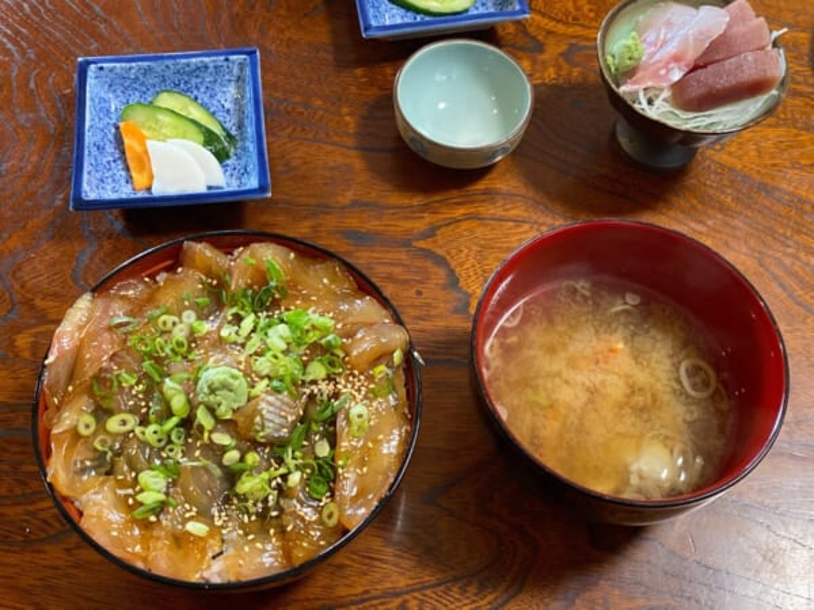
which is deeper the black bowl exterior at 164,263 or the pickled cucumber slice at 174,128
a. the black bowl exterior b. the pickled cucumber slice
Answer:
b
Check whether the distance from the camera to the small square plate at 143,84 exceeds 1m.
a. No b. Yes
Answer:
a
